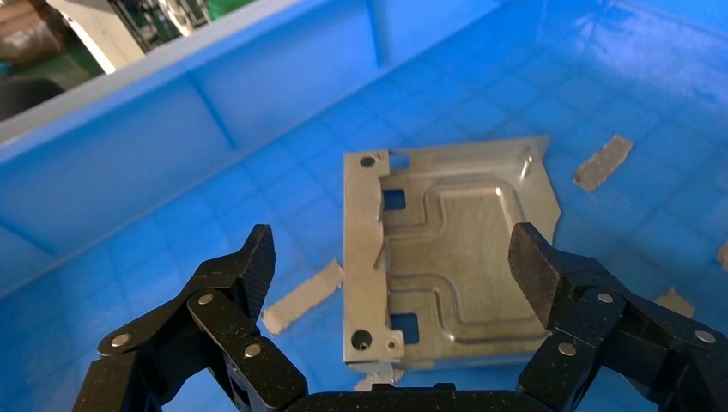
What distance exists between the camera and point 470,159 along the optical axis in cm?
27.3

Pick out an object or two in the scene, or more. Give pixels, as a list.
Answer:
- bracket [446,258]

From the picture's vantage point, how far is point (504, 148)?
270mm

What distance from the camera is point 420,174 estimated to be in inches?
10.96

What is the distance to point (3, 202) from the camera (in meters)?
0.250
